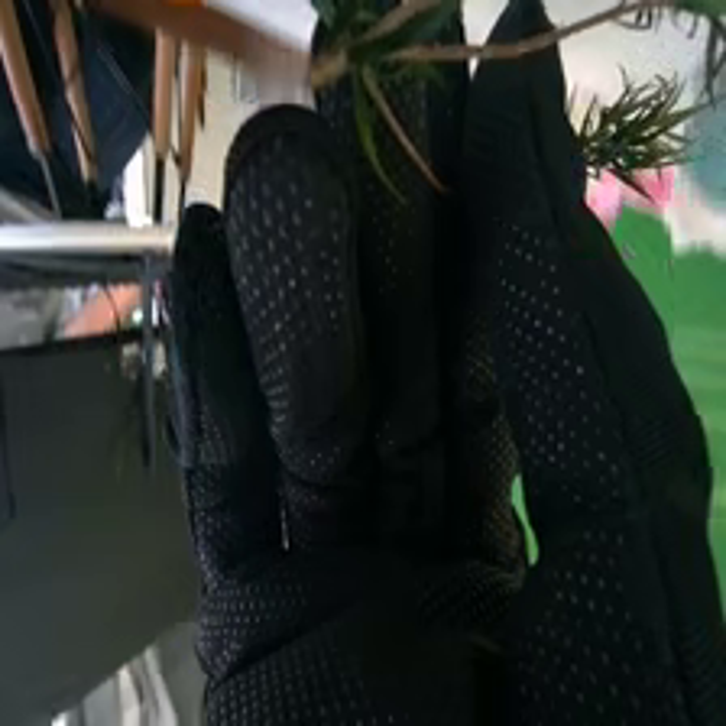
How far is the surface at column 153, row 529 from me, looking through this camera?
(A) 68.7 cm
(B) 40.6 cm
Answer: A
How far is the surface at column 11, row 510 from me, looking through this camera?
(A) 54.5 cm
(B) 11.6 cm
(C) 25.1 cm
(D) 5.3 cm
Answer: A
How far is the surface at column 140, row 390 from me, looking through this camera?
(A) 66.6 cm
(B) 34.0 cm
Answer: A
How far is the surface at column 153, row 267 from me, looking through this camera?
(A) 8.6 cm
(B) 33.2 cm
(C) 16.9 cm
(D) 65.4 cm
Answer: D
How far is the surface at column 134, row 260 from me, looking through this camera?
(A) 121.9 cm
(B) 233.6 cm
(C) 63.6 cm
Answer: C
